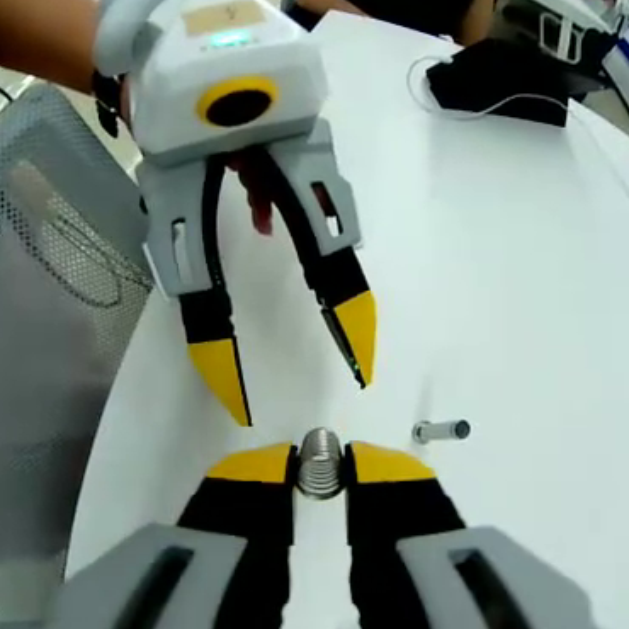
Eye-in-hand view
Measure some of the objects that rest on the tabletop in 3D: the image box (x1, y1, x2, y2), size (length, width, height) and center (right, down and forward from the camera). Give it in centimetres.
small metal cylinder: [411, 420, 471, 444], [1.5, 1.2, 5.9], [7.5, 7.4, 20.8] cm

